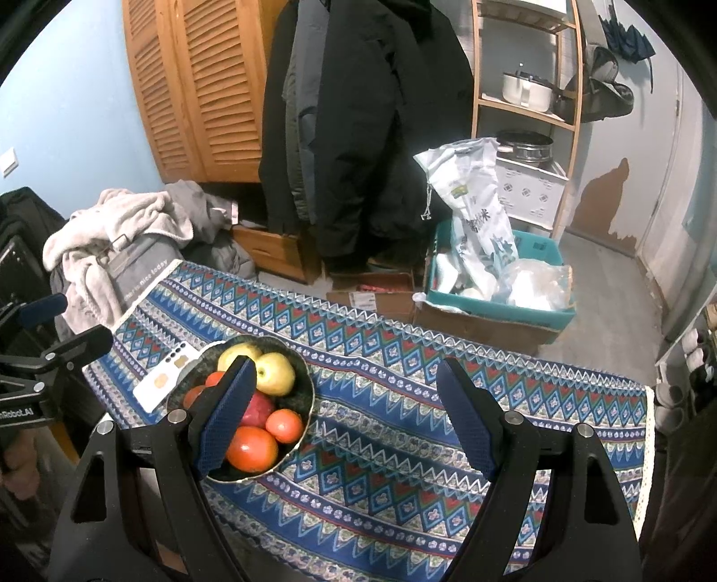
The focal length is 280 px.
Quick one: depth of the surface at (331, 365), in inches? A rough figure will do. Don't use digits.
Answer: Seventeen inches
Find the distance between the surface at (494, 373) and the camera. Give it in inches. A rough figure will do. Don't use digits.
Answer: Fifteen inches
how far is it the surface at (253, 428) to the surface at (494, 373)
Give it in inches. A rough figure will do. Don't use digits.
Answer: Fourteen inches
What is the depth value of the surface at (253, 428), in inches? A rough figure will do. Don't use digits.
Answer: Twelve inches
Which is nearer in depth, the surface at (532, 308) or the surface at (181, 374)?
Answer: The surface at (181, 374)
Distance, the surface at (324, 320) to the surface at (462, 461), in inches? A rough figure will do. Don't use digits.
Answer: Thirteen inches
